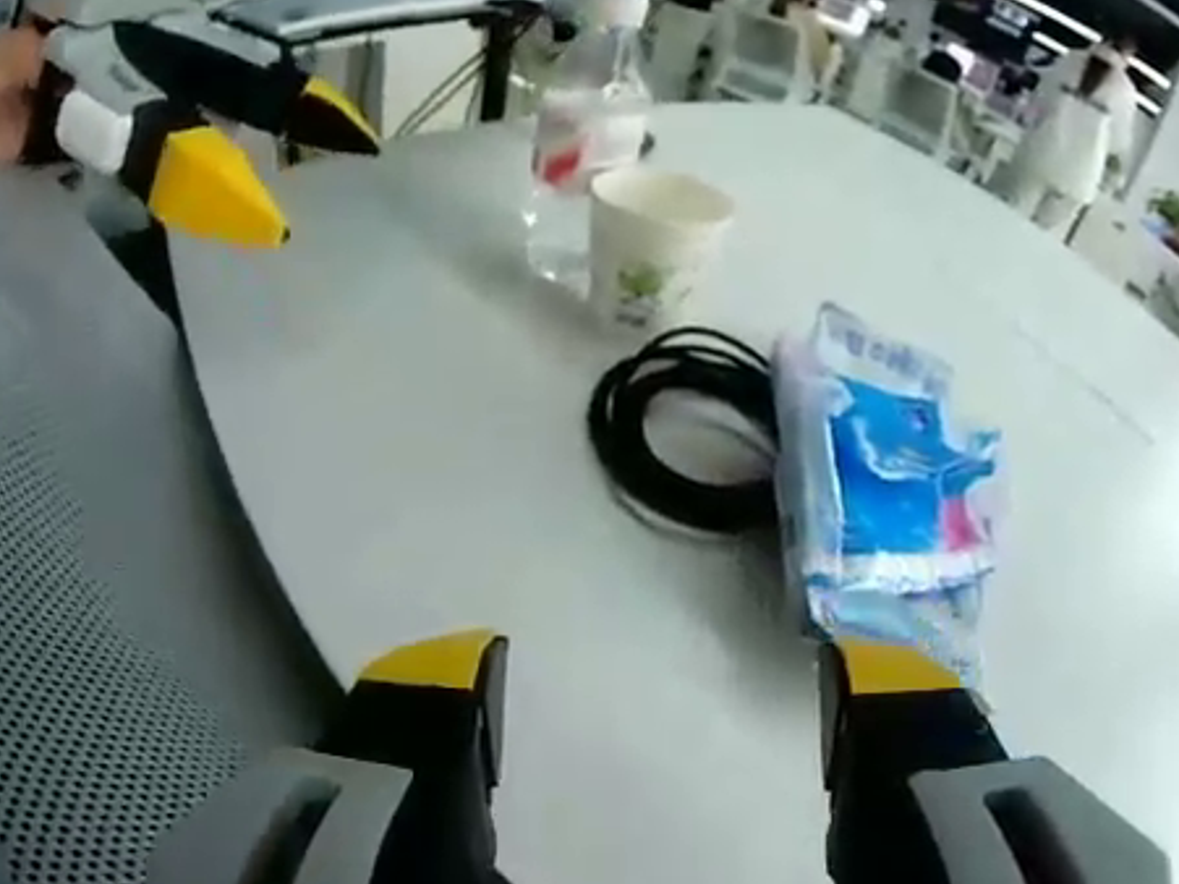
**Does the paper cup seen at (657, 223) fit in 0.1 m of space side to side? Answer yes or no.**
Yes.

